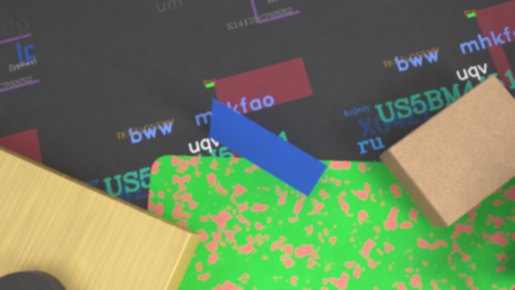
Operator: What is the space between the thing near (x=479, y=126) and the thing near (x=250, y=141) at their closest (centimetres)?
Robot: 4.4
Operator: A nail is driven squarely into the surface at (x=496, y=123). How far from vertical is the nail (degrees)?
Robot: 0
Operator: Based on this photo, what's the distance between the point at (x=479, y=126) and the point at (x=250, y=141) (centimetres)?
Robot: 14.8
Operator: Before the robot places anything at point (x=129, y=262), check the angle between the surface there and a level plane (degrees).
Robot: 0
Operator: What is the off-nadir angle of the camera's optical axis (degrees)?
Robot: 12
